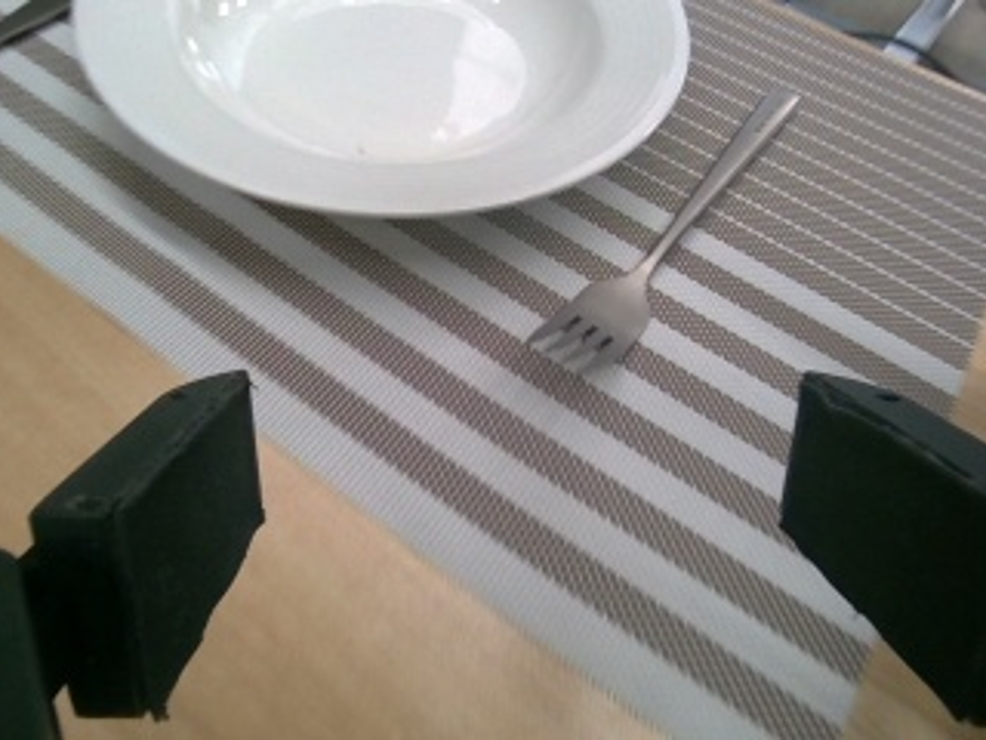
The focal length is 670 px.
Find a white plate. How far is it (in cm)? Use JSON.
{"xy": [349, 106], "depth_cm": 24.6}
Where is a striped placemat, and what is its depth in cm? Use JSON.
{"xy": [583, 491], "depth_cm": 18.6}
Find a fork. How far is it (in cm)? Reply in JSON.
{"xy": [599, 322], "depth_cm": 20.7}
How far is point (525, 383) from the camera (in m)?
0.201
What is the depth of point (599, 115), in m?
0.218
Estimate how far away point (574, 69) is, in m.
0.247
